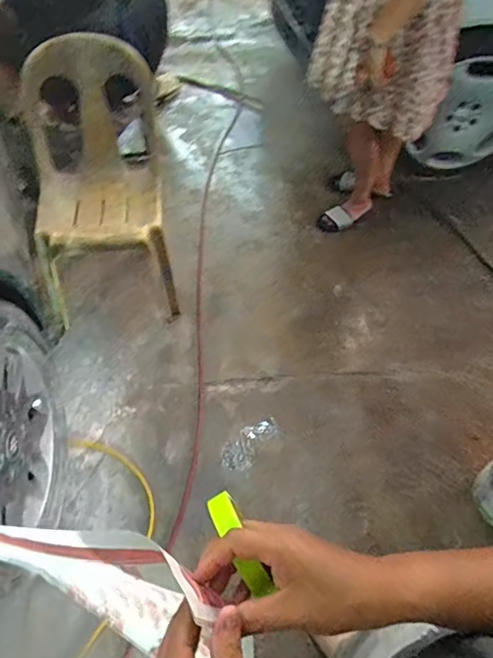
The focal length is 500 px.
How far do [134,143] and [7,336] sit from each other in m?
1.535

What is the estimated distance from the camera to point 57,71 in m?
1.535

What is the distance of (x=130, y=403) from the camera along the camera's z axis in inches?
64.85

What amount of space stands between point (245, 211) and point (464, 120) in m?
1.211

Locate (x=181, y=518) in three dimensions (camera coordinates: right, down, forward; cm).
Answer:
(-19.3, 56.7, 149.5)

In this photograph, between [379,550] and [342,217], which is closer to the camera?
[379,550]

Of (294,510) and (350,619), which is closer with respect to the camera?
(350,619)

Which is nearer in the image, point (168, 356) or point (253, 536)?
point (253, 536)

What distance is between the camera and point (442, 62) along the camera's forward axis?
6.134 feet

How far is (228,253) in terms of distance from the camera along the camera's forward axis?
2.038 meters

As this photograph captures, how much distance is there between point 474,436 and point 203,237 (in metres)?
1.246

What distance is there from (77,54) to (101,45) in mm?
85

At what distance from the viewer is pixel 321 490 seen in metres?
1.540

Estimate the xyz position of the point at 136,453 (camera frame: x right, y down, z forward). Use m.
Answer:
(-0.346, 0.390, 1.568)

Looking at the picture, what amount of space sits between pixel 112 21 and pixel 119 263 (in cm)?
102.9

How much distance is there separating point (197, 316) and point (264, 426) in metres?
0.500

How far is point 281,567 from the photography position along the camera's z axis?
1.243ft

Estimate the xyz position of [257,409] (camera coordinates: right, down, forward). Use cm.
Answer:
(3.9, 27.5, 170.5)

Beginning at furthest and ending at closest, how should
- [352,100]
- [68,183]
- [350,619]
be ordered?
[352,100] > [68,183] > [350,619]

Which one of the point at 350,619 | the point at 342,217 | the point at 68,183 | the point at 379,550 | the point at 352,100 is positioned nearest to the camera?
the point at 350,619

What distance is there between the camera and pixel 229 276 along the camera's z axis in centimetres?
198.9

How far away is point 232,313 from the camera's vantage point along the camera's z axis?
192.4cm

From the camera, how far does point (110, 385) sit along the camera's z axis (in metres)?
1.704
